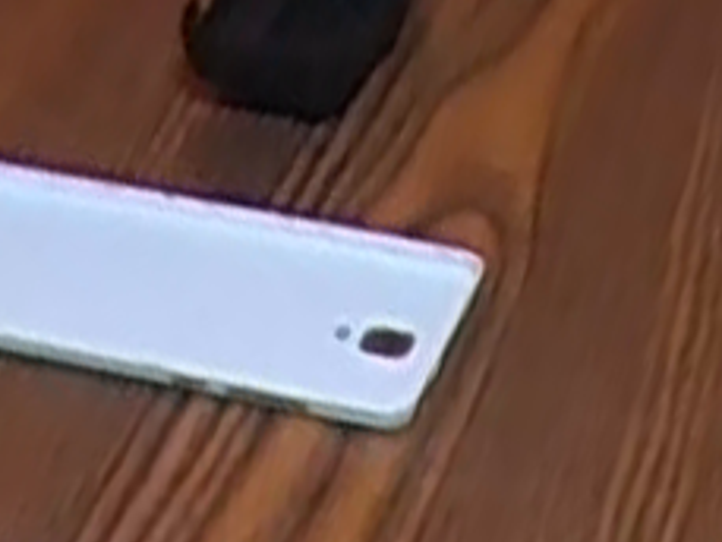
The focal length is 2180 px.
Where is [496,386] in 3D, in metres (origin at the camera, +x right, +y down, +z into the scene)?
(0.031, 0.026, 0.500)

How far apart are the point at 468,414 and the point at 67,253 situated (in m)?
0.112

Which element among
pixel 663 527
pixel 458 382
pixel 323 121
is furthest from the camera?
pixel 323 121

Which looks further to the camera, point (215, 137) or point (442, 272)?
point (215, 137)

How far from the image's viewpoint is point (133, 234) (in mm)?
537

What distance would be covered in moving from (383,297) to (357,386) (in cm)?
3.2

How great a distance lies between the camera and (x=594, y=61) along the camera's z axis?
635mm

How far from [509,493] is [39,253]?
0.464 feet

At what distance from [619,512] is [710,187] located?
0.148 metres

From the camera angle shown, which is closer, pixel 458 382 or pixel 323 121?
pixel 458 382

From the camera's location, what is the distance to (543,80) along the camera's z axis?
621 millimetres

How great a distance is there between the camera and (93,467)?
0.474 m

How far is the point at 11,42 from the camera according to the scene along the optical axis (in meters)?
0.667

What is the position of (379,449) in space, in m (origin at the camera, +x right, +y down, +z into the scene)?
(0.004, 0.039, 0.479)

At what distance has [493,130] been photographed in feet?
1.969

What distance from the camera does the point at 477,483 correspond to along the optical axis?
468 mm

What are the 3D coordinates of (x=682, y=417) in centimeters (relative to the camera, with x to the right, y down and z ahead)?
(7.2, 3.3, 49.2)

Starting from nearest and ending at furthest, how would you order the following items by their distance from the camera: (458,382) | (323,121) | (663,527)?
(663,527) → (458,382) → (323,121)

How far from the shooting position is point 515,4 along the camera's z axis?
66.6cm

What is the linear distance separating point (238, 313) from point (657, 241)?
0.374ft

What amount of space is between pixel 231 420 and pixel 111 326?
0.044 meters

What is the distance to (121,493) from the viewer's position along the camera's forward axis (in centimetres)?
46.7

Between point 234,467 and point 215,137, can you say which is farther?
point 215,137
